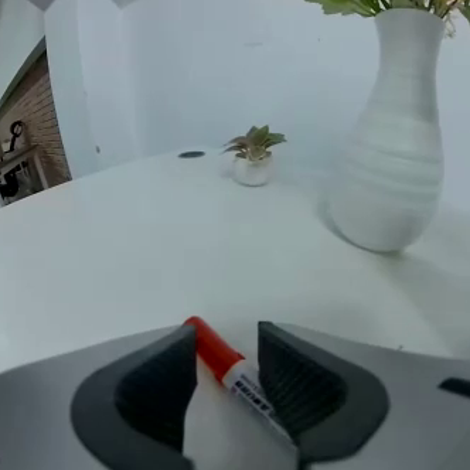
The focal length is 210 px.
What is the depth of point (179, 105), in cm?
69.2
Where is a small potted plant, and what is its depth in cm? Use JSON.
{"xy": [252, 162], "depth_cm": 29.0}
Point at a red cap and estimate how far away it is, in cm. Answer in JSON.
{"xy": [218, 356], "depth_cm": 10.7}
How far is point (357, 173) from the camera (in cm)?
16.1
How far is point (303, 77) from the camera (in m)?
0.457
